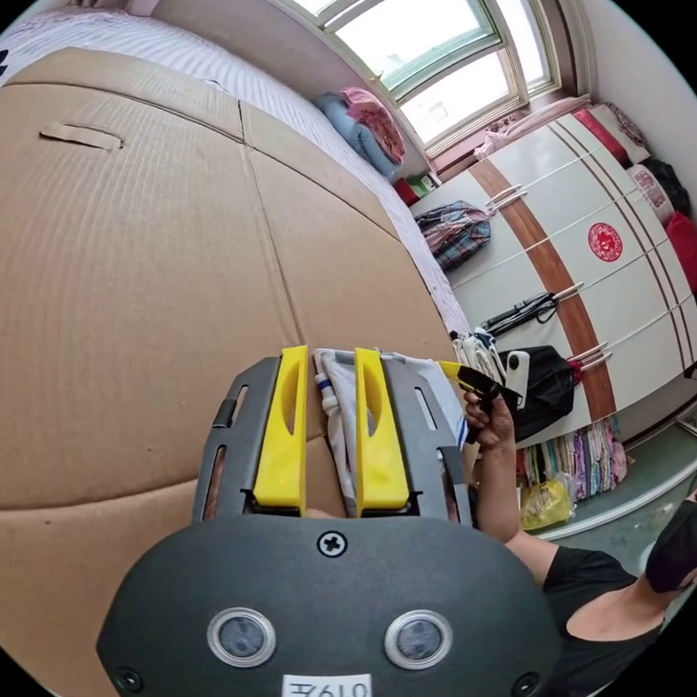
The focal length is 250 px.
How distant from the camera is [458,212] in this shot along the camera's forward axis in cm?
228.1

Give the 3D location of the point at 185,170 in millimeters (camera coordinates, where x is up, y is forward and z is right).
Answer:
(262, 259, -230)

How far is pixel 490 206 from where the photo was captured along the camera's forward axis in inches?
88.40

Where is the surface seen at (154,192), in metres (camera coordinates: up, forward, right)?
(0.191, 0.210, -0.229)

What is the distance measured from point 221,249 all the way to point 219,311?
92mm

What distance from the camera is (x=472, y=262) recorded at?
2406mm

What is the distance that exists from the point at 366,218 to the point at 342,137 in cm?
122.1

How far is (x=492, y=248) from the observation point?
2275 millimetres

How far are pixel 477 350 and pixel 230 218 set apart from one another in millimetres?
1069

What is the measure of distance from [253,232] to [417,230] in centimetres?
175.8

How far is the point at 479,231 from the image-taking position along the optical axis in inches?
86.63

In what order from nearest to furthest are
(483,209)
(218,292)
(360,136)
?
(218,292), (360,136), (483,209)

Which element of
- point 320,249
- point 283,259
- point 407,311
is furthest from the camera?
point 407,311

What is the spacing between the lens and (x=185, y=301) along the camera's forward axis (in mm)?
207

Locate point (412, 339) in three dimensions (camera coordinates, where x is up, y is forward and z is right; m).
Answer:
(0.023, 0.640, 0.167)

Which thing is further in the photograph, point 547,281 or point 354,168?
point 547,281

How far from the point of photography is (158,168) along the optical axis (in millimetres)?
220

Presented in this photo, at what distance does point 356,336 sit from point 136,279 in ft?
1.085

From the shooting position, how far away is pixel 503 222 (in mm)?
2181

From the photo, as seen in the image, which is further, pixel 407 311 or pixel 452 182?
pixel 452 182

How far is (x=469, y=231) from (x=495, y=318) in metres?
0.895

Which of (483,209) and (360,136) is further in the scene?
(483,209)

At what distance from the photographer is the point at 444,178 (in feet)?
8.847
